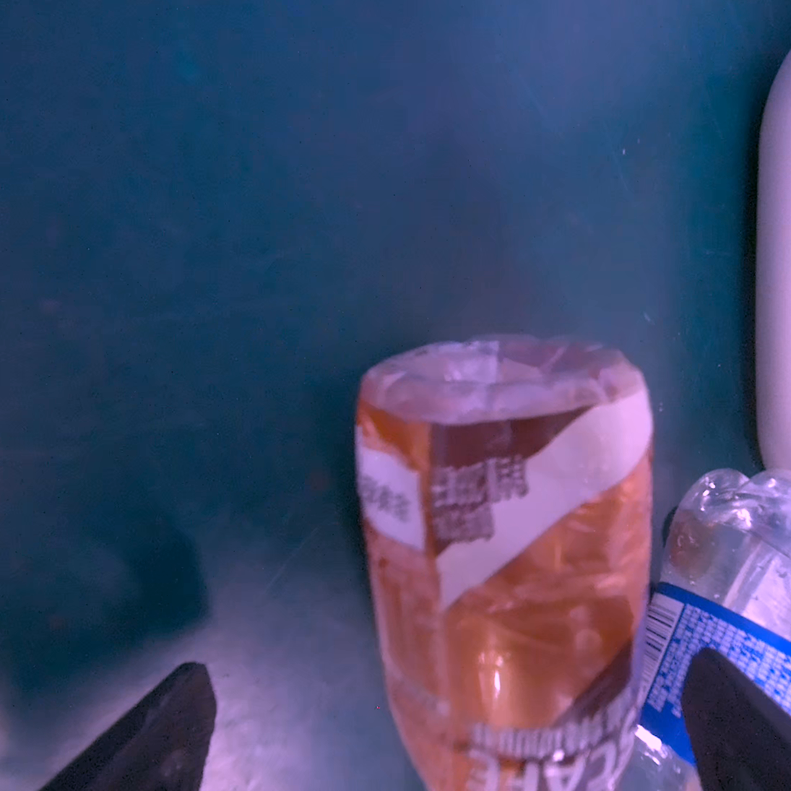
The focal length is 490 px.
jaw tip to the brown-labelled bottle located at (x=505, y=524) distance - 0.04 meters
